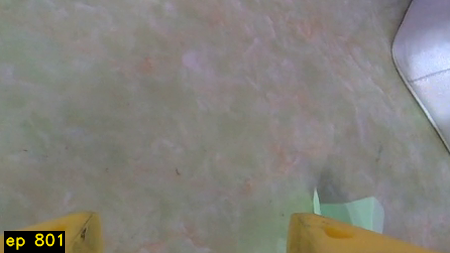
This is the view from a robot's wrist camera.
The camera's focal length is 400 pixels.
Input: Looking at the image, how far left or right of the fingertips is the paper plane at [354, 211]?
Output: 155 millimetres to the right to line up with the paper plane at [354, 211].
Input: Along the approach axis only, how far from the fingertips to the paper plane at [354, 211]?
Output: Around 209 millimetres to go.
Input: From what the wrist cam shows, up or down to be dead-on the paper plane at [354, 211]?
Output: Needs to go down.
